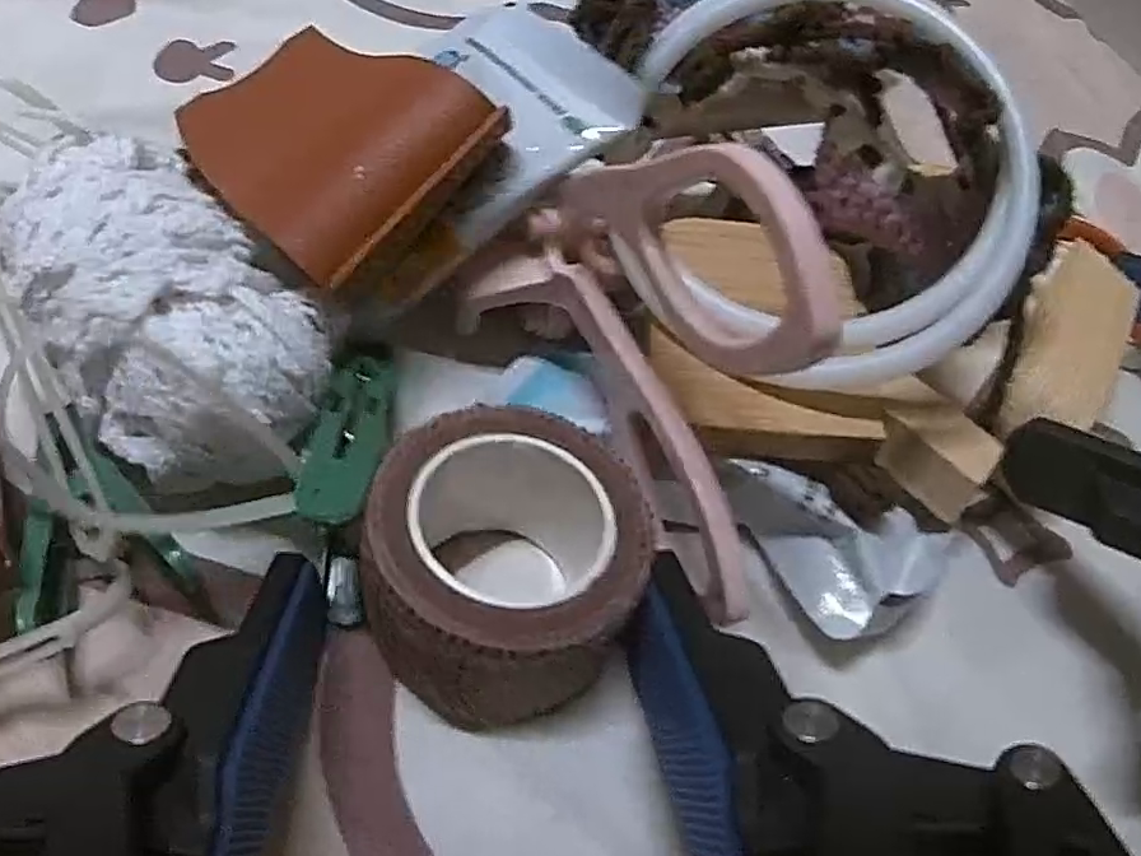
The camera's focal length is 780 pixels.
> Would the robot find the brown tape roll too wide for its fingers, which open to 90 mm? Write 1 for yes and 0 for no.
0
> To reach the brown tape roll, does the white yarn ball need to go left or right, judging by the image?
right
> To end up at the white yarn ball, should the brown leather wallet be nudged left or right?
left
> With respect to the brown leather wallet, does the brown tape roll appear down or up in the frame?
down
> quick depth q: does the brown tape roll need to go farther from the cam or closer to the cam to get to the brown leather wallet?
farther
